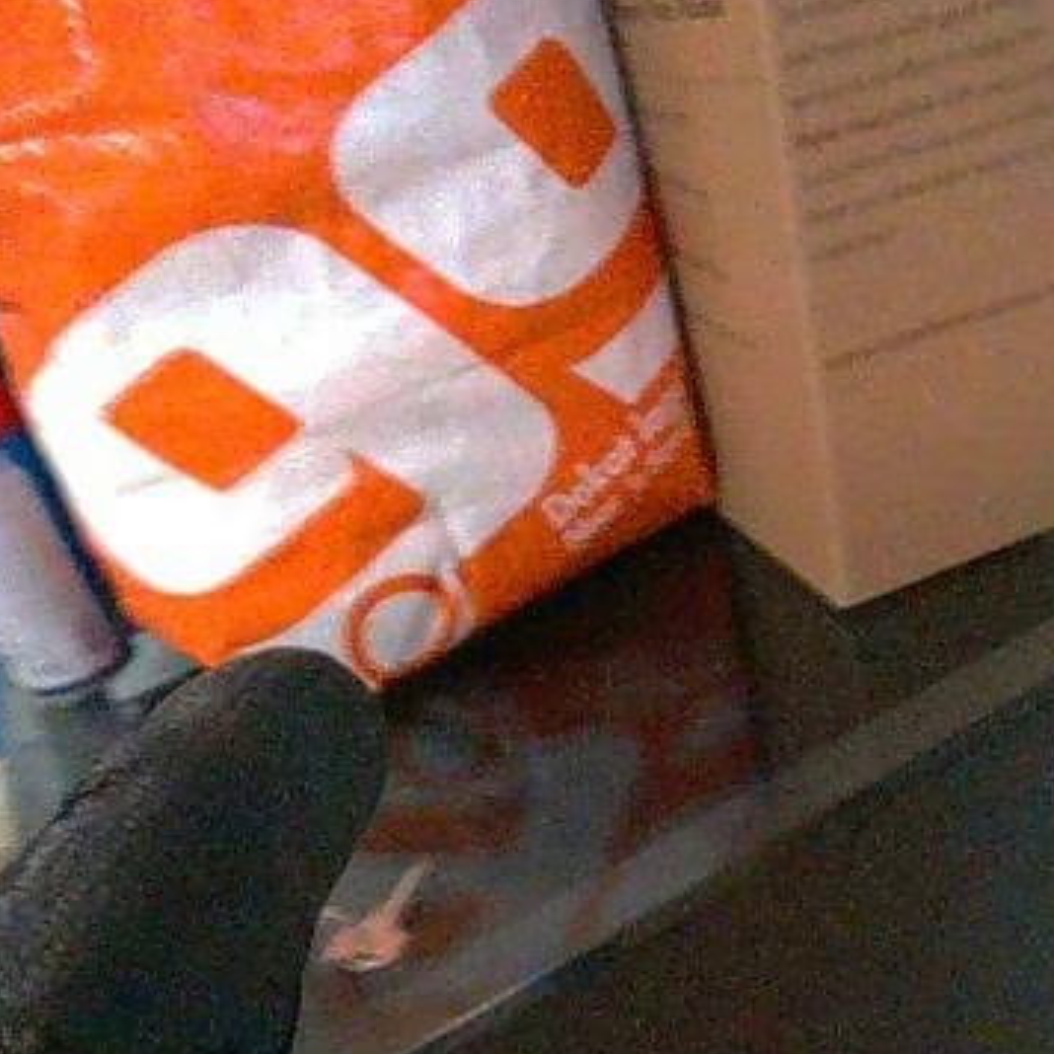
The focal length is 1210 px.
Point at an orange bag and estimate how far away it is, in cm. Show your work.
Position in the image: (312, 285)
Edge pixels: (22, 406), (618, 65)
Apparent size = sqrt((618 - 22)^2 + (406 - 65)^2) = 687 px
Actual size ≈ 30.1 cm
Depth = focal length * actual size / apparent size = 1210 * 30.1 / 687 = 53.0 cm
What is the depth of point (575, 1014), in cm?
44.0
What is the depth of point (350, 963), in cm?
45.9
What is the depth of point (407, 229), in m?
0.499
